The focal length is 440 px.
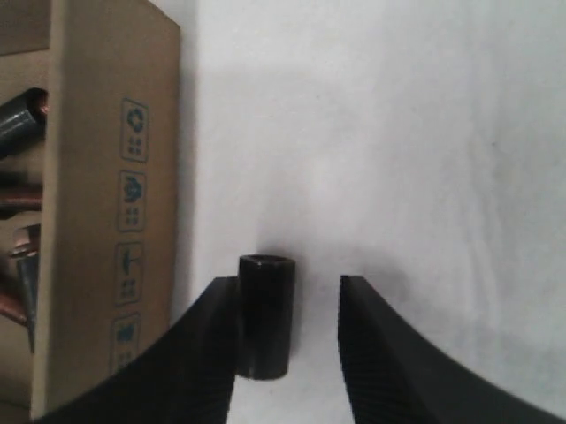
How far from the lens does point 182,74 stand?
15.9 cm

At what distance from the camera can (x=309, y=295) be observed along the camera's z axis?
13.9 centimetres

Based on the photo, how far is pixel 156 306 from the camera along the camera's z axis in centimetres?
14.3

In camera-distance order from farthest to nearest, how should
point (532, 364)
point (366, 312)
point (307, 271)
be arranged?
point (307, 271), point (532, 364), point (366, 312)

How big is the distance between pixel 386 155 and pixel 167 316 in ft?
0.296

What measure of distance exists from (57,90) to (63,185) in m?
0.023

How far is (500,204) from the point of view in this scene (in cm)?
12.1

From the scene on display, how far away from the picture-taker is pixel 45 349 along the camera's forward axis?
0.344ft

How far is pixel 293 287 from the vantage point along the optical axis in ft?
0.444

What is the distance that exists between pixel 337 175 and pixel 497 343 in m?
0.065

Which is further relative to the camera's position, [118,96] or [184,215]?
[184,215]

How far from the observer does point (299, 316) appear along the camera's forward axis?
0.140 meters

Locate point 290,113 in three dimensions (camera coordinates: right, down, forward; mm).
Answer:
(2, -26, 144)

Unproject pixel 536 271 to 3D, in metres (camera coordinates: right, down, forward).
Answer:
(0.067, 0.021, 0.117)

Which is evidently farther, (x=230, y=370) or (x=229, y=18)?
(x=229, y=18)

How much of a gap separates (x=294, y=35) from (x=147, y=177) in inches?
2.62

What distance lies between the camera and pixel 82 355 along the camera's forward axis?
116 millimetres
